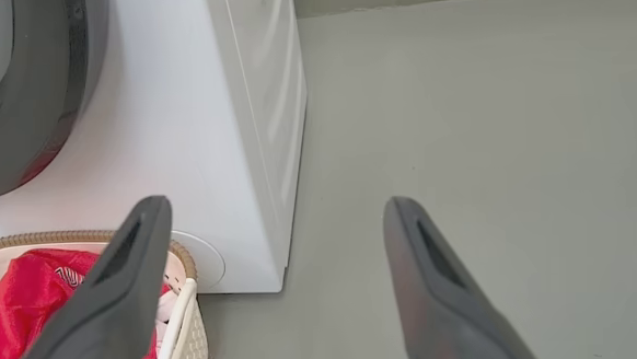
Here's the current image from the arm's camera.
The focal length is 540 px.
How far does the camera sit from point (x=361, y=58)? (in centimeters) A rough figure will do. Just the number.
101

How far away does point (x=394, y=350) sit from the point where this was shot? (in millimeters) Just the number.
566

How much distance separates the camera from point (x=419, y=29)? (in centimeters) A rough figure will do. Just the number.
106

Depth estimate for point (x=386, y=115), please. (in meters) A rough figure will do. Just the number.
0.87

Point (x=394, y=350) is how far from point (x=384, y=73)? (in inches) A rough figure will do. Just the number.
21

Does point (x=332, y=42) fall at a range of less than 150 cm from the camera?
Yes.

